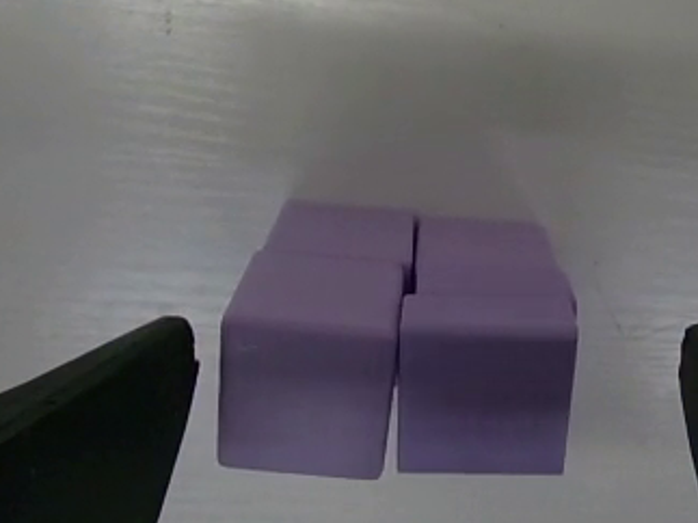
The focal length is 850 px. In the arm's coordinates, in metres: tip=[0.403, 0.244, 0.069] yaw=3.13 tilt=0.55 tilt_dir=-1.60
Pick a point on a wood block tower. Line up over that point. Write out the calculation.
Wood block tower: pixel (400, 346)
Where the gripper would land: (433, 340)
Offset right in the image ≈ -0.005 m
Offset up in the image ≈ 0.002 m
Image right, in the arm's axes = (cos(yaw), sin(yaw)) = (cos(3.13), sin(3.13)) = (-1.000, 0.012)
Image up, in the arm's axes = (-sin(yaw), cos(yaw)) = (-0.012, -1.000)
Move = offset right × image right + offset up × image up = -0.005 × (-1.000, 0.012) + 0.002 × (-0.012, -1.000) = (0.005, -0.002) m
Target = tip + move = (0.403, 0.244) + (0.005, -0.002) = (0.408, 0.242) m
Length of the move = √(0.005² + (-0.002)²) = 0.005 m
Already lined up (within 0.02 m)? 0.005 < 0.02, so yes
